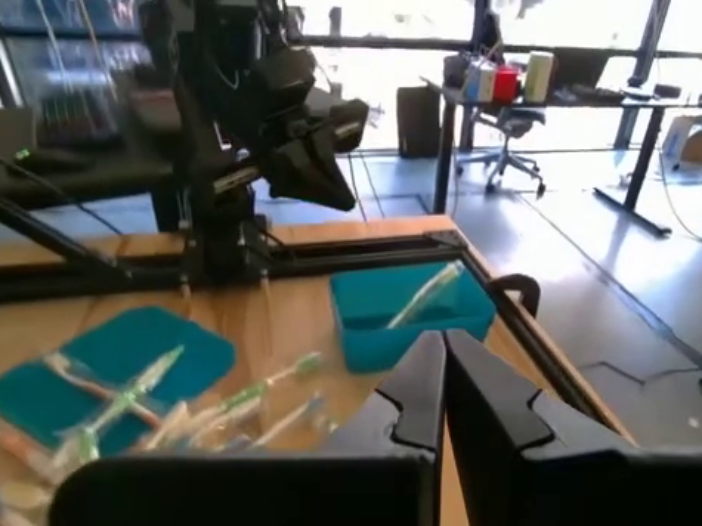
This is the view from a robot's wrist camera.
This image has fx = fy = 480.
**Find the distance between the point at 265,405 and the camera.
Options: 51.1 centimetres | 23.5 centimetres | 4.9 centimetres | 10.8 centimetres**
51.1 centimetres

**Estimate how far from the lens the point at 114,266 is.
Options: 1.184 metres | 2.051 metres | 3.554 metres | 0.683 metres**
0.683 metres

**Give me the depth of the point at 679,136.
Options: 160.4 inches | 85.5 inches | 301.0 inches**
160.4 inches

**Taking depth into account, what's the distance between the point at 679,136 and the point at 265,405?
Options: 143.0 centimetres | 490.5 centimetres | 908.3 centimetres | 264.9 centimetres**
490.5 centimetres

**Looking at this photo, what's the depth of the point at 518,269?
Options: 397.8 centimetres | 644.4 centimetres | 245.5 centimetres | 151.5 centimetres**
245.5 centimetres

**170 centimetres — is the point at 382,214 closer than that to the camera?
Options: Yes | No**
No

